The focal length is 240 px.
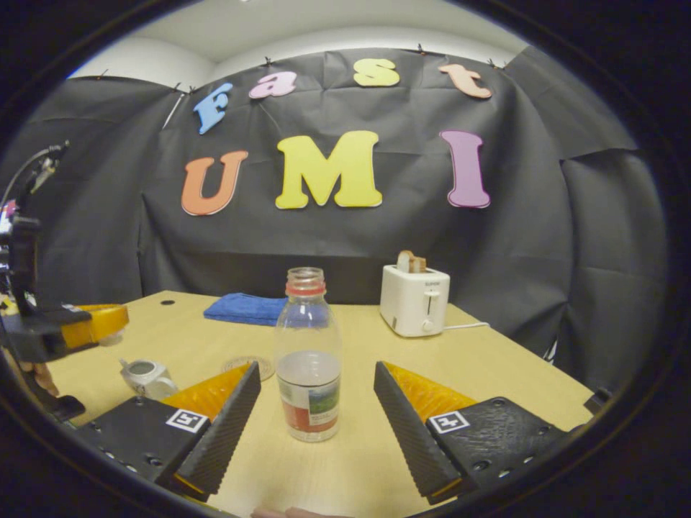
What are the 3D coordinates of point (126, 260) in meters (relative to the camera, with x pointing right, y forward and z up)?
(-1.110, 0.790, 0.000)

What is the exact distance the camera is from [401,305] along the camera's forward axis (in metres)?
0.51

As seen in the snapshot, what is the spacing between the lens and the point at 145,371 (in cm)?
18.0

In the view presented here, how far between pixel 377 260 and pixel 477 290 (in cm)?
35.5

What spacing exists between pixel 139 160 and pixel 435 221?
5.046 ft

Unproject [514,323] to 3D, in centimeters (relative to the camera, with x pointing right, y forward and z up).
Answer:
(58.2, 60.7, -23.7)

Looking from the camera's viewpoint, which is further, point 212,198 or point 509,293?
point 212,198

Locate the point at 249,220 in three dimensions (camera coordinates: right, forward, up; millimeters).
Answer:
(-348, 788, 162)

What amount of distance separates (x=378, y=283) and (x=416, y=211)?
0.916 feet

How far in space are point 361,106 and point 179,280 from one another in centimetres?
115.6

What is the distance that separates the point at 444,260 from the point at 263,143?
83.6 centimetres

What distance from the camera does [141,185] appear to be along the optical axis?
33.82 inches

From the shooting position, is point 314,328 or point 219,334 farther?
point 219,334

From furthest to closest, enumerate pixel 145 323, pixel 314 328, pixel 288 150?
pixel 288 150, pixel 145 323, pixel 314 328

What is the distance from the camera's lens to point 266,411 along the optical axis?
23.1 cm

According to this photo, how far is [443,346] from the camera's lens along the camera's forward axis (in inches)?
17.46

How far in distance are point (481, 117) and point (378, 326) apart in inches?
36.03

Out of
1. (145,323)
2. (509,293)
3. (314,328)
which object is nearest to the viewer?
(314,328)

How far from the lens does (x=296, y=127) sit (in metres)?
0.76

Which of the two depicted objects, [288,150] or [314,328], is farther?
[288,150]

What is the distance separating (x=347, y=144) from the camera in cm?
72.3

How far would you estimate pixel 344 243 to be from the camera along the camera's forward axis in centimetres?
73.3

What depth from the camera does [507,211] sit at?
0.61 metres
